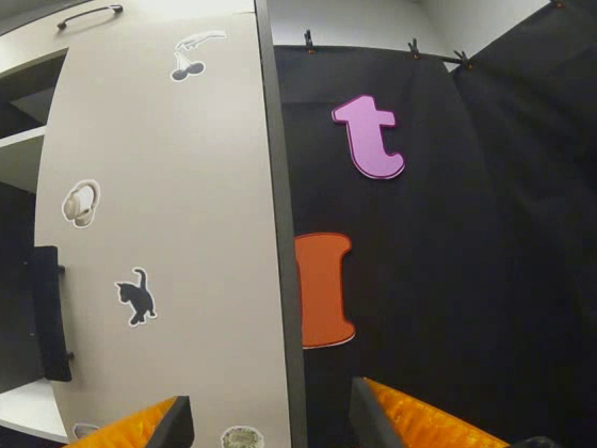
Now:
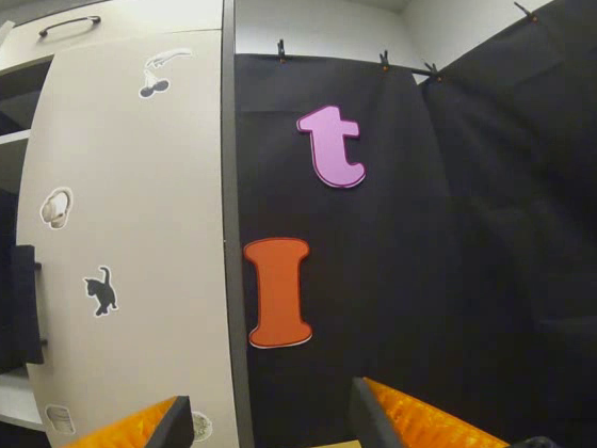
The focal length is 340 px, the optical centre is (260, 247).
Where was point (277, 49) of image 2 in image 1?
[305, 40]
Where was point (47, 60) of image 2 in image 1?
[63, 52]
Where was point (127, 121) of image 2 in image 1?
[158, 106]
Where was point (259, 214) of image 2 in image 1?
[298, 209]
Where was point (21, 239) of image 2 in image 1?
[41, 240]
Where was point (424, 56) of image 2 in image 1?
[451, 44]
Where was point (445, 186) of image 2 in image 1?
[484, 176]
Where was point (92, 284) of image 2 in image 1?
[125, 289]
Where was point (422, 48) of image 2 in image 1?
[448, 37]
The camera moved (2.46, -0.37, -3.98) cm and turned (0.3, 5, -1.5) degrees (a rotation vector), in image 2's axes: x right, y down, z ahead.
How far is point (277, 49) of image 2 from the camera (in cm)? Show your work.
Same point in image 1: (305, 40)
Lens distortion: too large to triangulate
Depth ≈ 99.2 cm
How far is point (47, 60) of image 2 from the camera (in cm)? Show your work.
Same point in image 1: (63, 52)
Lens distortion: too large to triangulate
Depth ≈ 39.7 cm
